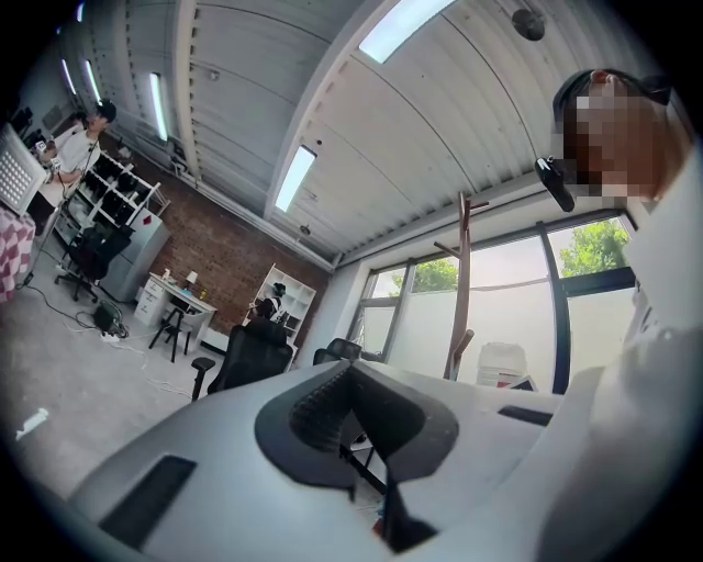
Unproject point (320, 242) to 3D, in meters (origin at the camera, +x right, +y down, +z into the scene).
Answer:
(-0.693, -0.899, 3.642)

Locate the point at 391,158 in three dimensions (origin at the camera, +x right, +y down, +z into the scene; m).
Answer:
(0.435, -1.330, 1.522)

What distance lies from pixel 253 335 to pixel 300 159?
1.758 metres

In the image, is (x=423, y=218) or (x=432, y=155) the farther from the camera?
(x=423, y=218)

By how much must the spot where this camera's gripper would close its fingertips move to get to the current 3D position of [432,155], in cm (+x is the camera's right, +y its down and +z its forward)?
(80.3, -132.2, 121.8)

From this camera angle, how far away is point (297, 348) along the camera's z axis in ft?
9.747

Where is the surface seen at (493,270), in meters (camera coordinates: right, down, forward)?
(1.527, -0.122, 1.460)

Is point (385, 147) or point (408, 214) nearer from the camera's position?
point (385, 147)

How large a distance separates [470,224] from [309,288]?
301.0 centimetres

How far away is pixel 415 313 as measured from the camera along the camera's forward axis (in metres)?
2.069

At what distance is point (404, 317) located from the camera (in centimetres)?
218.0

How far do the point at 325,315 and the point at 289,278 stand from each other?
1051mm

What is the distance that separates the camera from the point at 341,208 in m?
2.489

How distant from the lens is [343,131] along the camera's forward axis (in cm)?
138.9

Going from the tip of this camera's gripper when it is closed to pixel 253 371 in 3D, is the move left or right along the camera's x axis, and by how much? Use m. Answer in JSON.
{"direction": "left", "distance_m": 0.720}

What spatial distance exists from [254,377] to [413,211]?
2499 millimetres

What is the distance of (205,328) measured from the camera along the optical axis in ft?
7.665

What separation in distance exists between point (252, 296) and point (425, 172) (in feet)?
11.432

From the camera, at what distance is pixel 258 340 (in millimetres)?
1150

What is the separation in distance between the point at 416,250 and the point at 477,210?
990mm

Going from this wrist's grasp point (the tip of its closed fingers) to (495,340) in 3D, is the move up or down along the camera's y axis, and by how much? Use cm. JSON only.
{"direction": "down", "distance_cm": 47.6}

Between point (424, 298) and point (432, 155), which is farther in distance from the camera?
point (424, 298)

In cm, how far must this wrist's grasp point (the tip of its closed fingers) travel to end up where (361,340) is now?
276.5

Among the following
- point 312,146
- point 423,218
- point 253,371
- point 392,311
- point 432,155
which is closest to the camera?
point 253,371

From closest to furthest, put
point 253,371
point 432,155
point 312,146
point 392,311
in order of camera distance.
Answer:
point 253,371 → point 432,155 → point 312,146 → point 392,311

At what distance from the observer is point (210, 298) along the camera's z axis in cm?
258.7

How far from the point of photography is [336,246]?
357.9cm
